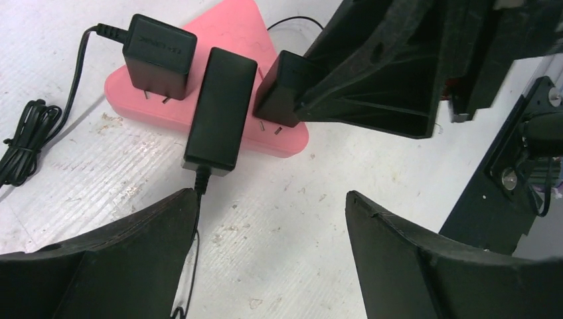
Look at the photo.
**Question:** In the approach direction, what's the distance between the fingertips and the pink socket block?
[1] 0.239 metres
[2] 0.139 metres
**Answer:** [2]

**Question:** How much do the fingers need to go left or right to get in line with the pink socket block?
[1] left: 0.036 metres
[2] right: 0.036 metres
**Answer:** [1]

